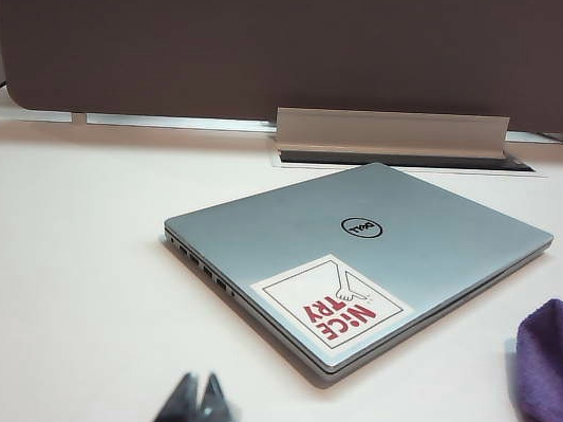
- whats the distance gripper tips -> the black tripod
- No black tripod in view.
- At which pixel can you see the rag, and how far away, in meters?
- (547, 368), 0.321 m
